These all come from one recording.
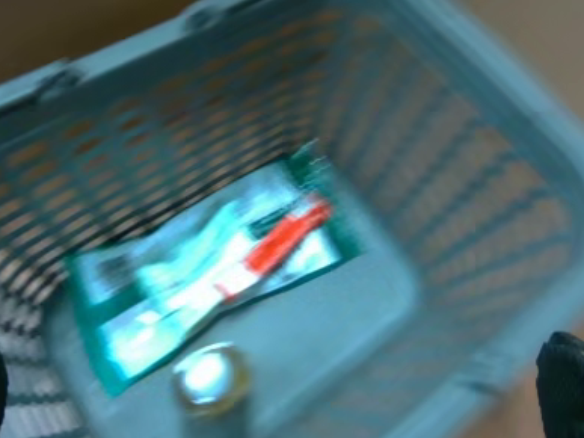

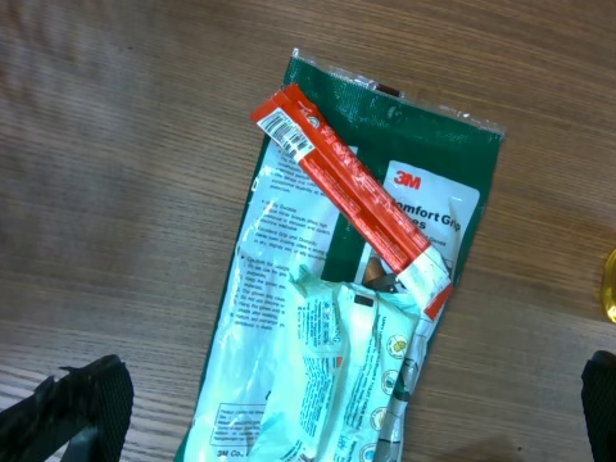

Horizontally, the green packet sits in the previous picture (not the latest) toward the left.
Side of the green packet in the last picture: right.
